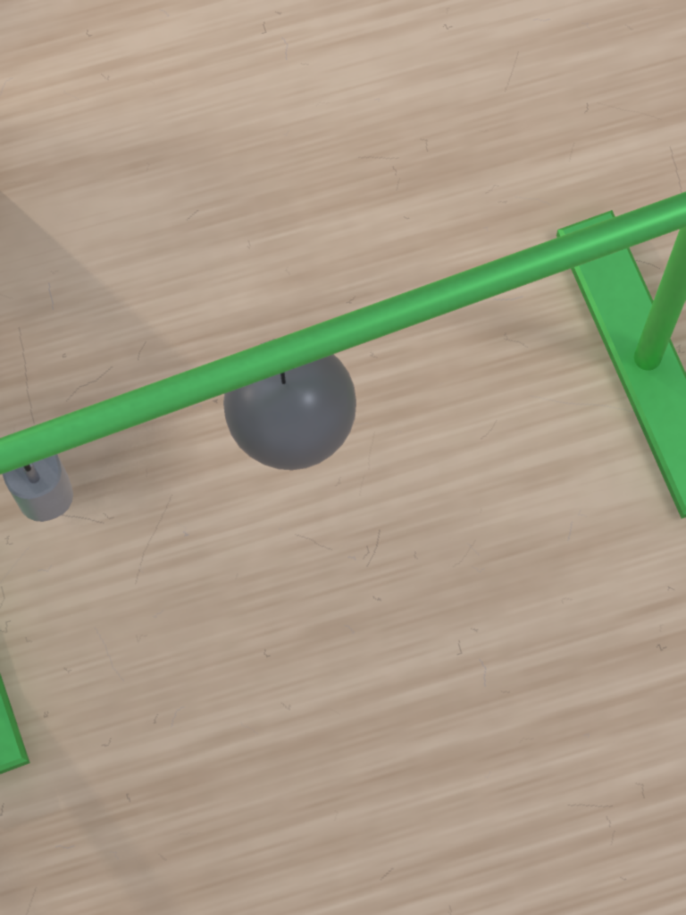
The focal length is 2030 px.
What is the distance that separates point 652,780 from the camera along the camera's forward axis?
95.6 cm

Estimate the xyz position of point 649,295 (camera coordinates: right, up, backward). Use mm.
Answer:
(154, 81, -1015)

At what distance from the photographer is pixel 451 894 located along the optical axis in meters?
0.942

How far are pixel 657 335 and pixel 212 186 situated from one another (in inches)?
9.79

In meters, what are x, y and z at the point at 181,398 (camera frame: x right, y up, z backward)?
(-0.063, 0.023, -0.797)

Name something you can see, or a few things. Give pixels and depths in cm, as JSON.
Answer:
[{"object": "ball", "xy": [294, 415], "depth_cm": 83.8}]

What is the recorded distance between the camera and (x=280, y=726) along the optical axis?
3.169 feet

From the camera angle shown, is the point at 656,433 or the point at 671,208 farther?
the point at 656,433

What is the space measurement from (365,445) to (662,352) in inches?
5.98

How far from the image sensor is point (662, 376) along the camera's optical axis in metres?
1.001

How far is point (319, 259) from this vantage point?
1.034m

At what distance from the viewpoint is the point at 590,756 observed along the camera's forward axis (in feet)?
3.148

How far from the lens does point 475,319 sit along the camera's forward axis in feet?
3.359

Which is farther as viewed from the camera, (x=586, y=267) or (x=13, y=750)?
(x=586, y=267)

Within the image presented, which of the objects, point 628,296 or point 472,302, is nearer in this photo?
point 472,302

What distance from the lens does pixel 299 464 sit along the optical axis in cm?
85.5

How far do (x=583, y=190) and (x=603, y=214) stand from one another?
0.022 meters

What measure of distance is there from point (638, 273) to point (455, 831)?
11.47 inches
